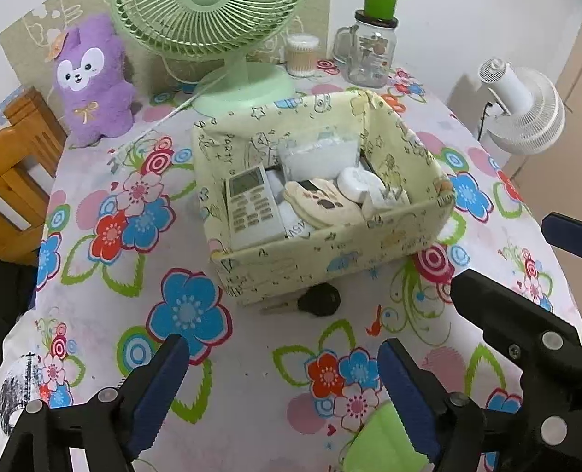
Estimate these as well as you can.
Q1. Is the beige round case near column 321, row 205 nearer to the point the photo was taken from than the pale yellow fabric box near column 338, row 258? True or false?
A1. false

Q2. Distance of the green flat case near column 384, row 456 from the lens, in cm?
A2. Its depth is about 17.6 centimetres.

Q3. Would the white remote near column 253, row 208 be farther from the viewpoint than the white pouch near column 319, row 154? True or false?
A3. false

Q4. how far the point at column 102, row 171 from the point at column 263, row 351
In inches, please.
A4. That's roughly 13.6 inches.

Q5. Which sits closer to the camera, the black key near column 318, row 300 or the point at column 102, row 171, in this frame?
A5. Should be the black key near column 318, row 300.

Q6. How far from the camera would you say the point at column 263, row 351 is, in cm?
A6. It's roughly 23.1 centimetres from the lens.

